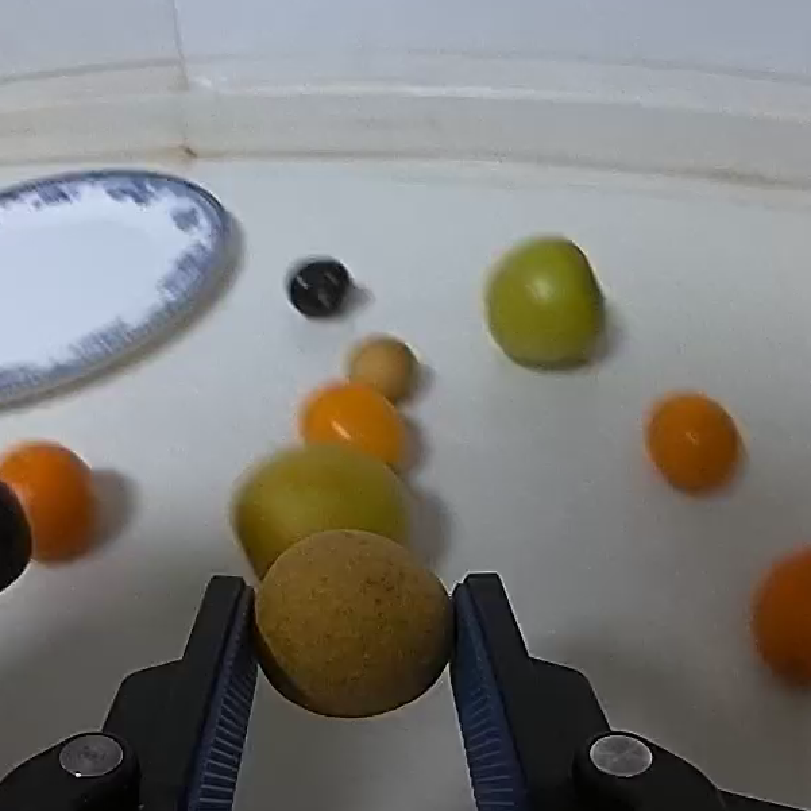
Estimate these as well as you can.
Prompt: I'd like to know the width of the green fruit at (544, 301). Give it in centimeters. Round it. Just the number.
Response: 5

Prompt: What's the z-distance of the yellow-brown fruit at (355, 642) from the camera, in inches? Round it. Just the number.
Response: 4

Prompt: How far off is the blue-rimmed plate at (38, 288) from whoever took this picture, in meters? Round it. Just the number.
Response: 0.41

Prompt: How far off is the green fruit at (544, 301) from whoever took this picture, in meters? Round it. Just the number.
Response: 0.30

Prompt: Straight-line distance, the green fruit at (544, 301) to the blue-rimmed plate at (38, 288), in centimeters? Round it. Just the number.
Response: 26

